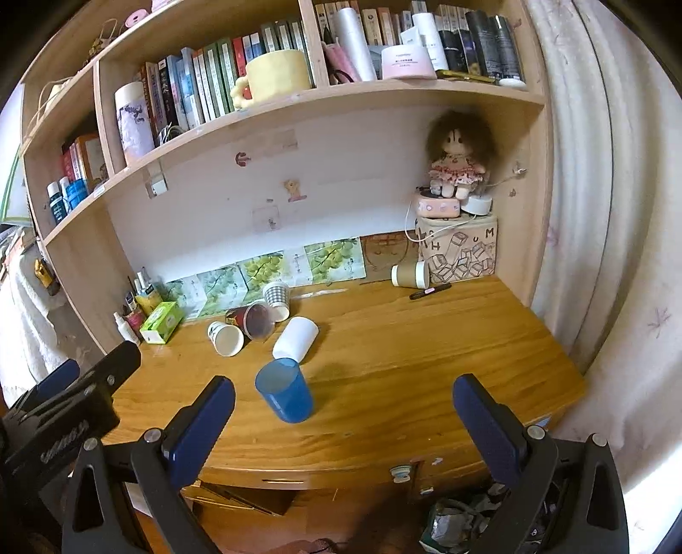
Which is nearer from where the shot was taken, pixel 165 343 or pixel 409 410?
pixel 409 410

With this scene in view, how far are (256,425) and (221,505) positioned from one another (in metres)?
0.67

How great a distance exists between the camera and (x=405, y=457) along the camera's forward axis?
323 millimetres

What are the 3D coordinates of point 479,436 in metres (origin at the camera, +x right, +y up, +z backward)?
(0.051, -0.052, -0.082)

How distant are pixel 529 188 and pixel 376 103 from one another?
409 millimetres

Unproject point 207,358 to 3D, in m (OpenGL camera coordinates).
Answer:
(-0.332, -0.140, -0.566)

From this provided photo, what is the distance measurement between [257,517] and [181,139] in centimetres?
126.7

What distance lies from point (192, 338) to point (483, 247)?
0.81 metres

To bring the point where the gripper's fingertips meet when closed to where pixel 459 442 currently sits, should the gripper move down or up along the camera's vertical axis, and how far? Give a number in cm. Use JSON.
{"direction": "down", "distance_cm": 17.2}

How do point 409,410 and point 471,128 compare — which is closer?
point 409,410

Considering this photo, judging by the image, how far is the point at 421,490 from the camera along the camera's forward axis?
49.9 centimetres

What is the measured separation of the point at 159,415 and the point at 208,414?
0.54m

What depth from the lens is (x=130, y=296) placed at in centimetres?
60.4

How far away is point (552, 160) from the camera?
0.33 metres

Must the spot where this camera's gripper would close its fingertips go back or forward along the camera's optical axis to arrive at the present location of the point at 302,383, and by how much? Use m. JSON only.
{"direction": "forward", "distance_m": 0.247}

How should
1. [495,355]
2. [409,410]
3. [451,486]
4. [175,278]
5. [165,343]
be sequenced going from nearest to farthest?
[409,410]
[495,355]
[451,486]
[165,343]
[175,278]

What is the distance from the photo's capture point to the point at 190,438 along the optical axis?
69 millimetres

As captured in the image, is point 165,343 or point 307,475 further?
point 165,343

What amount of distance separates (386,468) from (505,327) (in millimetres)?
371

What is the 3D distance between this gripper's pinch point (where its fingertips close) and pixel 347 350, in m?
0.40

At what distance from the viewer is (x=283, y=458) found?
0.35 m

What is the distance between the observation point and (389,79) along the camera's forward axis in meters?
0.27

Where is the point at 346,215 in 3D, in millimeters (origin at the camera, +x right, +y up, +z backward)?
(4, 228, -683)

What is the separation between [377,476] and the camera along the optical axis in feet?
1.19

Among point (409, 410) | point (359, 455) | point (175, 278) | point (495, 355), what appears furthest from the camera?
point (175, 278)

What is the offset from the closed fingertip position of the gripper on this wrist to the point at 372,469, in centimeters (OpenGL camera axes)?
(4.0, -21.6, -20.6)

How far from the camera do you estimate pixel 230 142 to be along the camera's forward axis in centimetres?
54.3
